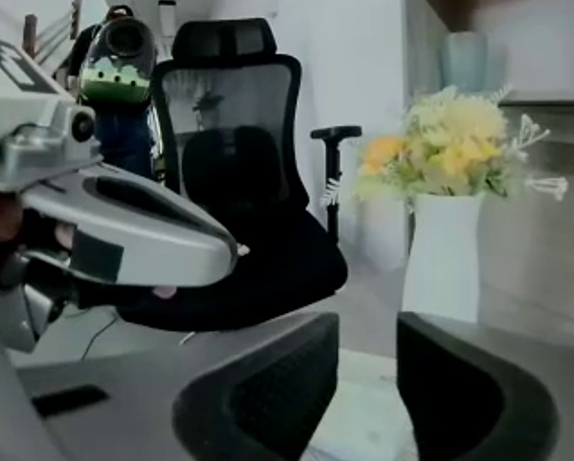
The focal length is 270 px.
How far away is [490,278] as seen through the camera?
0.41 meters

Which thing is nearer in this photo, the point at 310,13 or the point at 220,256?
the point at 220,256

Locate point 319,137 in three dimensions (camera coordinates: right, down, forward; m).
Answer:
(0.077, -0.237, 0.671)

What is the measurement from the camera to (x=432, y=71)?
335 mm

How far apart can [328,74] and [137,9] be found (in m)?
4.10

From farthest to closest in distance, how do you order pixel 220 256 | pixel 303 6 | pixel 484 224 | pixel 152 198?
pixel 303 6 → pixel 484 224 → pixel 152 198 → pixel 220 256

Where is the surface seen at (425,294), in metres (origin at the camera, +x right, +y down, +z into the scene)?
(0.137, 0.070, 0.255)

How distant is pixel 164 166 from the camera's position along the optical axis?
0.88m

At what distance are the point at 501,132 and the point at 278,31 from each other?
125.4 cm

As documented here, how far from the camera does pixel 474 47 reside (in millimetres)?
270

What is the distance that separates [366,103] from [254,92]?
0.45 metres

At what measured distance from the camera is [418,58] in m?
0.32

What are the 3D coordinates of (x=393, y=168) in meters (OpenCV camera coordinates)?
(0.099, -0.058, 0.237)

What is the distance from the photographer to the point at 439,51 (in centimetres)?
32.0

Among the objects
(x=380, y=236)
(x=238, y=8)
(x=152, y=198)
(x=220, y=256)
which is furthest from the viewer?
(x=238, y=8)

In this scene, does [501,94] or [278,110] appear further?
[278,110]

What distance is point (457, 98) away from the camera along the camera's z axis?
0.623 feet

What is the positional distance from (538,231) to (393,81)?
438 mm

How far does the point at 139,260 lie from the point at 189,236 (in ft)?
0.08

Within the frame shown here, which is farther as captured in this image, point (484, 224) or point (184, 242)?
point (484, 224)

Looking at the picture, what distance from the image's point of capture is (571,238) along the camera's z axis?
0.26 m

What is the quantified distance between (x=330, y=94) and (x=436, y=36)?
1.603ft

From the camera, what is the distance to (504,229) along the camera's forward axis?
36.3cm
